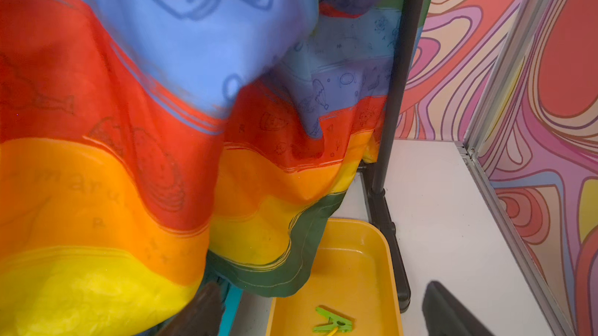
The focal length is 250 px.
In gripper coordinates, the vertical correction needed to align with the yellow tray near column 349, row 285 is 270 mm down.
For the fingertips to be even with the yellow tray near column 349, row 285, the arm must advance 211 mm.
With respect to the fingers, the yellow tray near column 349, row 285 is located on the right.
